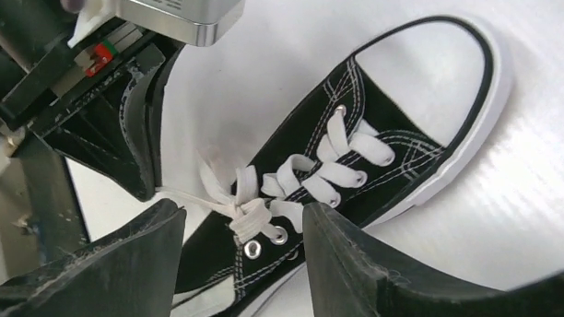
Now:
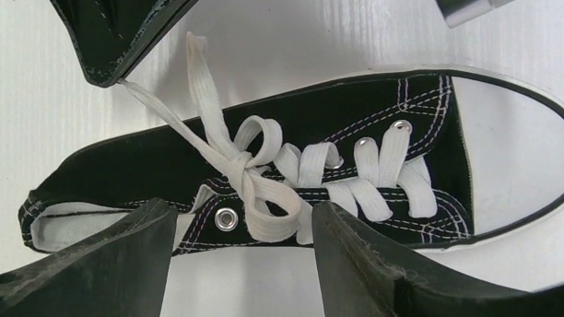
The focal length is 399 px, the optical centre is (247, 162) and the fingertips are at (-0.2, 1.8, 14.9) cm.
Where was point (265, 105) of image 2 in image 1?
[258, 158]
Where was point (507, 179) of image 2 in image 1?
[426, 89]
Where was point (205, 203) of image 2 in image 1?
[237, 247]
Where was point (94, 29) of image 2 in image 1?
[118, 168]
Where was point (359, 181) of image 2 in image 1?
[324, 165]
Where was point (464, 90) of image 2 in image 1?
[363, 58]
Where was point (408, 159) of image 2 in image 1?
[352, 128]
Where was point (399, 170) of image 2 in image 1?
[346, 139]
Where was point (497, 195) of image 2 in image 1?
[429, 106]
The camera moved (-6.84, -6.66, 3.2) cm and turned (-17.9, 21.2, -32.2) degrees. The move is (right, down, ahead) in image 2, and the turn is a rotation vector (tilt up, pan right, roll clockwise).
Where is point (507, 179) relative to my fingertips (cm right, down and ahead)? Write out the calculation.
In image 1: (426, 89)
Lens distortion: small
Corrected for the turn = (426, 89) rotated by (17.9, -21.2, 32.2) degrees = (324, 37)
Parallax in x = 324 − 507 = -183 px
Pixels from centre = 324 − 247 = 77 px
Depth = (focal length × move right − pixels from centre × move ahead) / parallax = (399 × (-6.84) − 77 × 3.2) / (-183) = (-2729.16 − 246.4) / (-183) = -2975.56 / (-183) = 16.3 cm
Right of the camera ≈ 10.8 cm
Down from the camera ≈ 0.7 cm
From the fingertips = (right, down, depth) − fingertips = (10.8, 0.7, 16.3) − (-0.2, 1.8, 14.9) = (11.0, -1.1, 1.4) cm
Is that point where the fingertips would close? no
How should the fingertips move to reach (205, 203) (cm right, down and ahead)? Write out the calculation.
In image 1: (237, 247)
Lens distortion: small
Corrected for the turn = (237, 247) rotated by (17.9, -21.2, 32.2) degrees = (76, 64)
Parallax in y = 64 − 203 = -139 px
Pixels from centre = 64 − 162 = -98 px
Depth = (focal length × move down − pixels from centre × move ahead) / parallax = (399 × (-6.66) − (-98) × 3.2) / (-139) = (-2657.34 − (-313.6)) / (-139) = -2343.74 / (-139) = 16.9 cm
Right of the camera = (x − centre x) × depth / focal length = (205 − 247) × 16.9 / 399 = -1.8 cm
Down from the camera = (y − centre y) × depth / focal length = (203 − 162) × 16.9 / 399 = 1.7 cm
From the fingertips = (right, down, depth) − fingertips = (-1.8, 1.7, 16.9) − (-0.2, 1.8, 14.9) = (-1.6, -0.1, 2.0) cm
Is that point where the fingertips would close? maybe
